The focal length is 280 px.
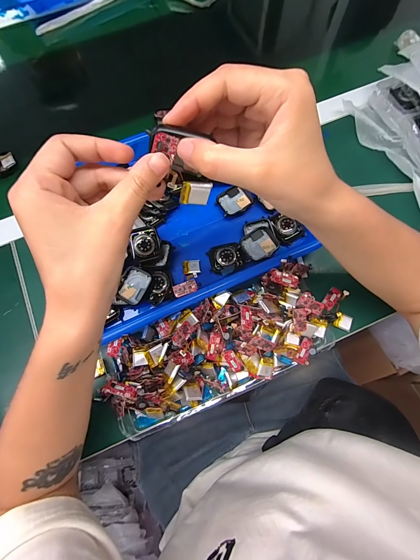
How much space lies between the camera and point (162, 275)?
13.10 inches

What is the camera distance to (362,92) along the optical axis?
16.52 inches

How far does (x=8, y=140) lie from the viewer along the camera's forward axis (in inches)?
61.95

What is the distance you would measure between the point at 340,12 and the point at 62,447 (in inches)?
41.95

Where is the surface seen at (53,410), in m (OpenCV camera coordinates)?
(-0.116, 0.097, 0.205)

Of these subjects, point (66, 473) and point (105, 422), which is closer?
point (66, 473)

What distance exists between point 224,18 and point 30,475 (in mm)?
2312

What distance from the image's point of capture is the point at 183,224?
1.200 ft

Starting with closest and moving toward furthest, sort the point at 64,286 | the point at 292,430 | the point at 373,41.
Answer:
1. the point at 64,286
2. the point at 292,430
3. the point at 373,41

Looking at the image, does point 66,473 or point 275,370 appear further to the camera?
point 275,370

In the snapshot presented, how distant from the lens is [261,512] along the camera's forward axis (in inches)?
9.53

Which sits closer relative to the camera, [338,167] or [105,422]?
[105,422]

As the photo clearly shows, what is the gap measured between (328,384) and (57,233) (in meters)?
0.425

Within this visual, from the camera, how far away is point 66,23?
49.6 cm

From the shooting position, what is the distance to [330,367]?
0.523 m

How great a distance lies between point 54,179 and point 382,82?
0.482m

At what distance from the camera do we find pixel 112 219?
0.159 meters

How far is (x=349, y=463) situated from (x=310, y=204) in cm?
25.3

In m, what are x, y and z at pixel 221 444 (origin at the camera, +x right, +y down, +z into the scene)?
(0.019, 0.274, 0.459)

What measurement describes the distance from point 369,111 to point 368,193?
0.130 meters

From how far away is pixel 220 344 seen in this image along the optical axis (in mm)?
309

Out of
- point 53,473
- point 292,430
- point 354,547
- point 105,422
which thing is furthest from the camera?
point 292,430

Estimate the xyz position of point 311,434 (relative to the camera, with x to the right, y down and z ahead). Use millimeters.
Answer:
(124, 190, 339)
